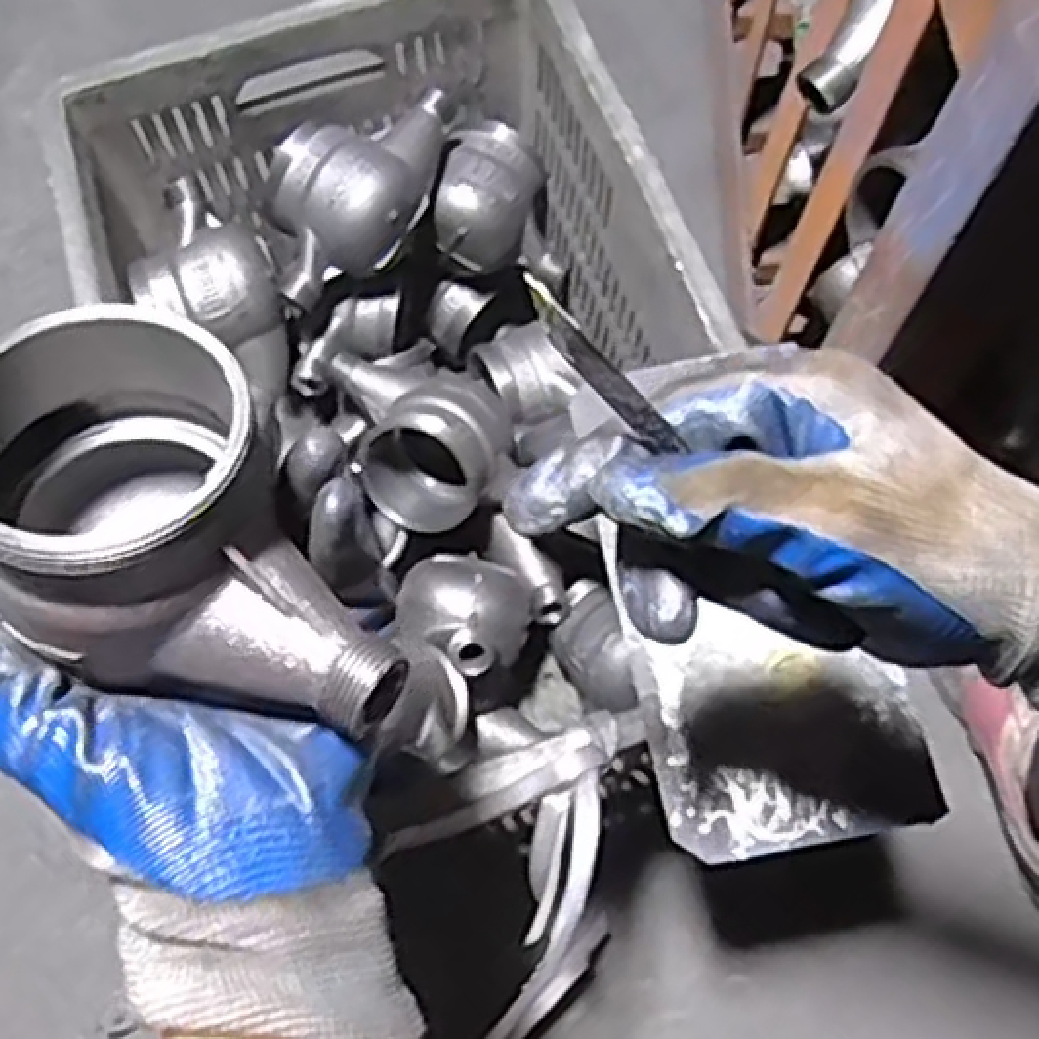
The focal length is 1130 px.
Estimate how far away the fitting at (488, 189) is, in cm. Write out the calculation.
Opposite edges: (488, 121), (488, 274)
Physical size ≈ 10.4 cm
Apparent size = 274 - 121 = 153 px
Depth = focal length · physical size / apparent size = 1130 · 10.4 / 153 = 76.8 cm
